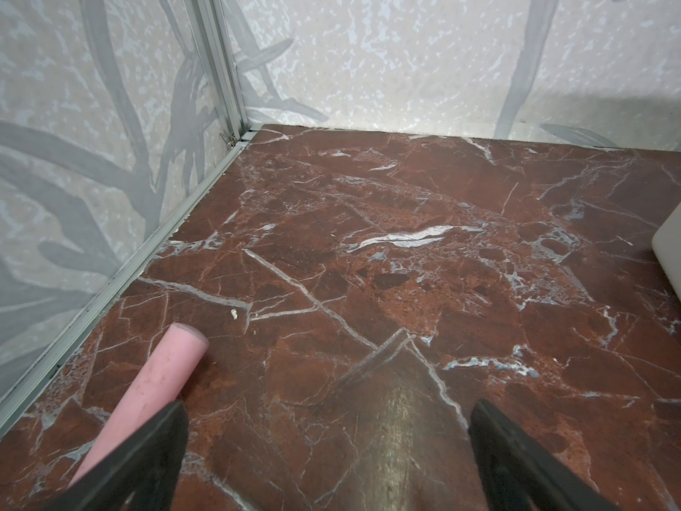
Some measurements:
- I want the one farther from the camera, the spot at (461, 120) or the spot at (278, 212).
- The spot at (461, 120)
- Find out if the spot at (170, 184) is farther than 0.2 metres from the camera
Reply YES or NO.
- YES
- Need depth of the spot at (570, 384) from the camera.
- Around 0.177 metres
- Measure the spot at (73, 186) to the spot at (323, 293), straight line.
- Around 0.249 metres
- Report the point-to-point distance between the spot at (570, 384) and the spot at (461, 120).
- Around 0.333 metres
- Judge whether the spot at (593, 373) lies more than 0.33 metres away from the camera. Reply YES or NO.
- NO
